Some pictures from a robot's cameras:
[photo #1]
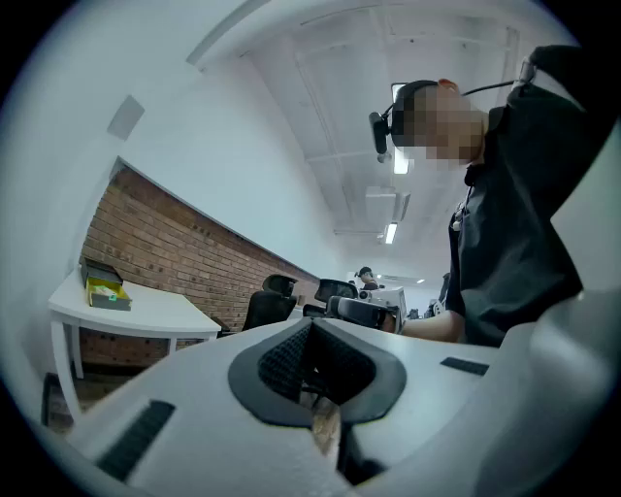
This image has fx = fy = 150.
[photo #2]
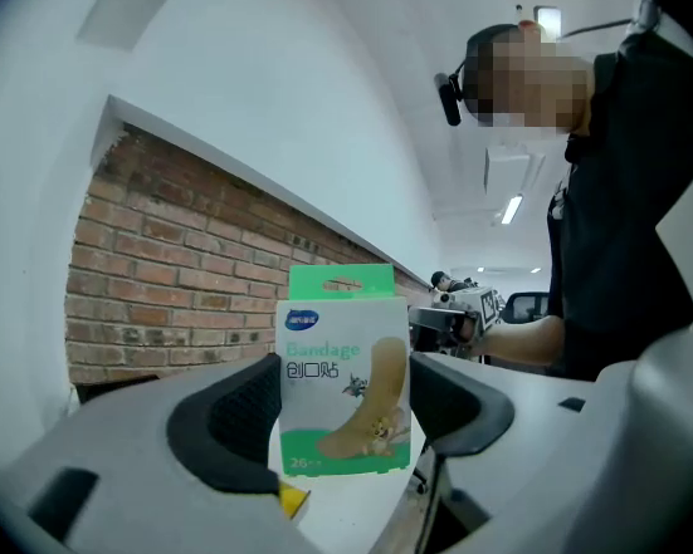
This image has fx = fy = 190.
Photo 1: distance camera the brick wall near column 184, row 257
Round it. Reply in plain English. Roughly 1.0 meters.
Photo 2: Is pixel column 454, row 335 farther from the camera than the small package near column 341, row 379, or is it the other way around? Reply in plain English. Pixel column 454, row 335 is farther.
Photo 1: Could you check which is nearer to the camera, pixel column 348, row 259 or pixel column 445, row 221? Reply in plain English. Going with pixel column 445, row 221.
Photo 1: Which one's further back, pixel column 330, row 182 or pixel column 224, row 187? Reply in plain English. Pixel column 330, row 182 is the farther one.
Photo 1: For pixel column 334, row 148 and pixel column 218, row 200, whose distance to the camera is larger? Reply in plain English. It would be pixel column 334, row 148.
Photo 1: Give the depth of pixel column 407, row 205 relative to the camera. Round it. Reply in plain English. Its depth is about 2.5 meters.
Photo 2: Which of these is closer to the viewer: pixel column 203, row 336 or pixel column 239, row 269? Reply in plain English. Pixel column 203, row 336, it seems.
